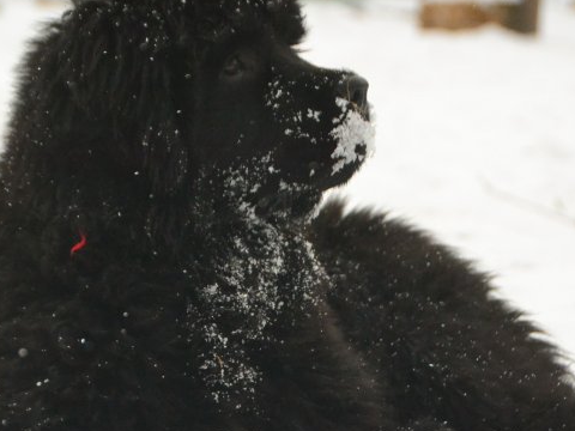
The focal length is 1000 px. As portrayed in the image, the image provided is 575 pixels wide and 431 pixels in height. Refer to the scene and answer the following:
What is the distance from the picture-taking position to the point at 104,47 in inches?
100

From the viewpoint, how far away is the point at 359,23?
10911 millimetres

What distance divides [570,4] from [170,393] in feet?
39.7

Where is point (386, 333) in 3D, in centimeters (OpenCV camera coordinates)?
(32, 38, 321)

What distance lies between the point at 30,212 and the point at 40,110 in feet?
0.87

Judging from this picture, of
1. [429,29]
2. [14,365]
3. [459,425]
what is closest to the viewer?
[14,365]

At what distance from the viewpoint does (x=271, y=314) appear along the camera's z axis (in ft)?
8.84

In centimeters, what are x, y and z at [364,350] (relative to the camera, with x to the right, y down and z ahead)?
(24, 43, 315)

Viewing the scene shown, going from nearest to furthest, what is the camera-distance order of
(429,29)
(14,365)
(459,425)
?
(14,365)
(459,425)
(429,29)

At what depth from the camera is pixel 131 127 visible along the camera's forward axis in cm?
253

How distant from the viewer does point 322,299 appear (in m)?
2.96

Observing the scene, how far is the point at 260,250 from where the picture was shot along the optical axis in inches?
107

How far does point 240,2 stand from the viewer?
9.02 ft

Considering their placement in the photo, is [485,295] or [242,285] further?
[485,295]

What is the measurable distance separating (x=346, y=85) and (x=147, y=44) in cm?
56

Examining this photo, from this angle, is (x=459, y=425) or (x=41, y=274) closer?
(x=41, y=274)

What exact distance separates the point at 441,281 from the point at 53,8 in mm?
8731

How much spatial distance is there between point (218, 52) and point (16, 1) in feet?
31.3

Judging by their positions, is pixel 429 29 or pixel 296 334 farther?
pixel 429 29

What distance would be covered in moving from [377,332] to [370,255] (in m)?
0.32

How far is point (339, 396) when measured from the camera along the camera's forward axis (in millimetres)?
2692

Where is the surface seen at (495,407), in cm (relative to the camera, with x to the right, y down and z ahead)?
(63, 59, 305)

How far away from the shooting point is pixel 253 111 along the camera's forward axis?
8.94 ft
